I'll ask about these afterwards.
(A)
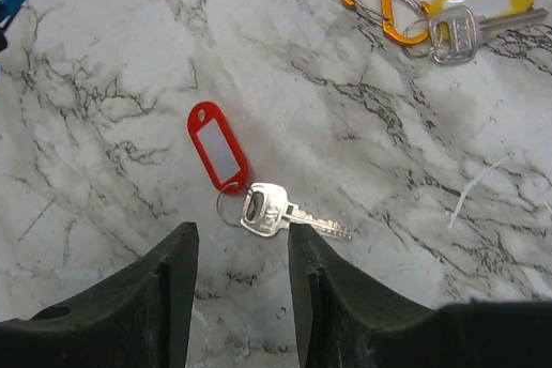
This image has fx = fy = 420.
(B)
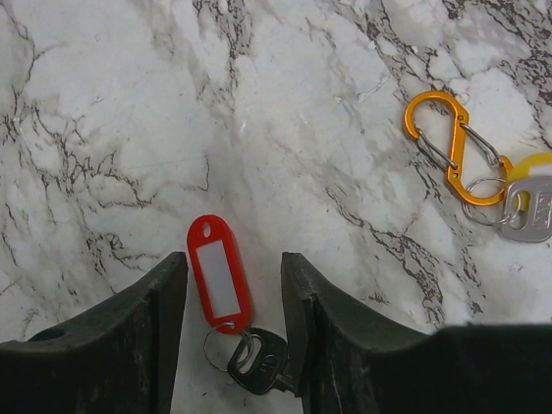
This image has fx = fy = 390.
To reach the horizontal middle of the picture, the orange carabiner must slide left.
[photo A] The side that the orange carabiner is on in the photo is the right.
